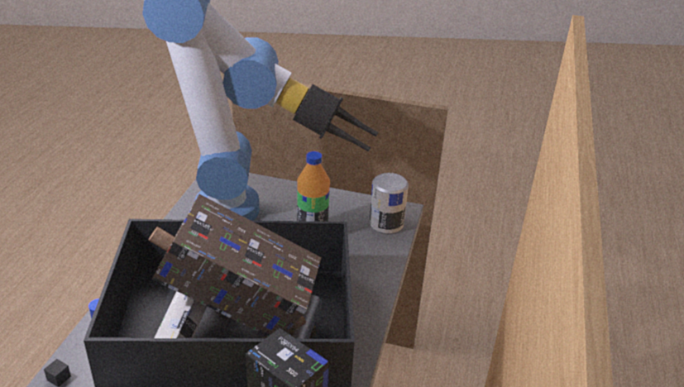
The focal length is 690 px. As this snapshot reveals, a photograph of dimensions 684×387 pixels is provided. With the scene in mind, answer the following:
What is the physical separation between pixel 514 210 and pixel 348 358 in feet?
5.81

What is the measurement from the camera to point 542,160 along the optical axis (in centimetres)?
131.6

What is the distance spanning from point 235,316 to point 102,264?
1370 millimetres

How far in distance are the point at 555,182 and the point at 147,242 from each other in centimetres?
73.7

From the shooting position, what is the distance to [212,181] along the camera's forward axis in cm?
138.5

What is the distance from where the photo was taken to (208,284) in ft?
3.55

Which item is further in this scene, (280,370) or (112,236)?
(112,236)

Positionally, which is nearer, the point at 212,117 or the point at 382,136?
the point at 212,117

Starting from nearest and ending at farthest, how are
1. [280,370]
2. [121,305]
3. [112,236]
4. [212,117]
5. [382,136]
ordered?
1. [280,370]
2. [121,305]
3. [212,117]
4. [382,136]
5. [112,236]

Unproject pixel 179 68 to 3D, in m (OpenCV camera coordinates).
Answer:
(-0.298, -0.231, 1.270)

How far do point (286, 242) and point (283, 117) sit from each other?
649 mm

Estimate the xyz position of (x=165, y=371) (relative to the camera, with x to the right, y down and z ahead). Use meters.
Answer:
(-0.272, 0.274, 1.061)

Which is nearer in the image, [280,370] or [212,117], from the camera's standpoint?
[280,370]

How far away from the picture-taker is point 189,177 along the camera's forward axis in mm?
2786

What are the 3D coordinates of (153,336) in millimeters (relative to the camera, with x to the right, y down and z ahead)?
(-324, 245, 1187)

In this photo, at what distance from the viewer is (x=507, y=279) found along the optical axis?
235.3 centimetres

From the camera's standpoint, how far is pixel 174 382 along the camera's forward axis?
107.6cm

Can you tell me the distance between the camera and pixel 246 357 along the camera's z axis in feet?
3.12

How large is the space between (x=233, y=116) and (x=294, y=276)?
0.77 metres

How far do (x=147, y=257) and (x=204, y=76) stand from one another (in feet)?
1.18

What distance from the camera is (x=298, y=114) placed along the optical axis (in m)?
1.36

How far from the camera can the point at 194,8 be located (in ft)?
3.88

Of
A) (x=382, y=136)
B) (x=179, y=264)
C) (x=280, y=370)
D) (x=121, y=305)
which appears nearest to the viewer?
(x=280, y=370)
